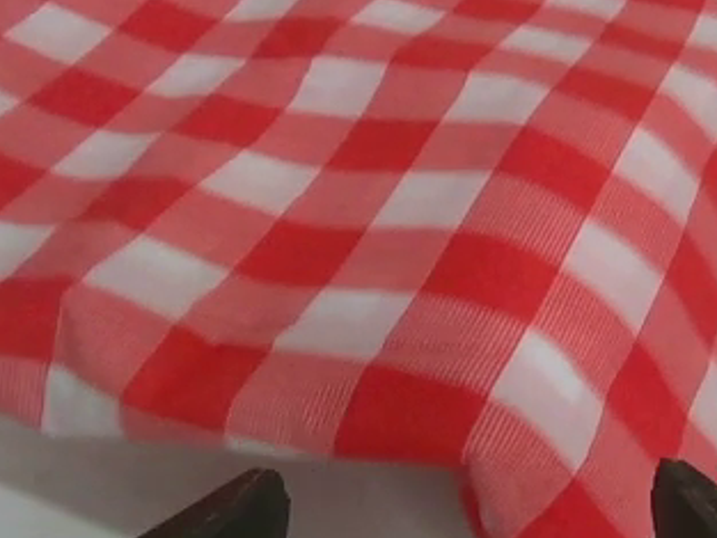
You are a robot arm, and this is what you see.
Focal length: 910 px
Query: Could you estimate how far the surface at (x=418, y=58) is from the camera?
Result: about 35.8cm
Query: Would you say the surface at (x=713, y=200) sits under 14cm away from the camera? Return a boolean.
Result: false
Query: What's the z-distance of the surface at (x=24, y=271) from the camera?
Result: about 29.5cm
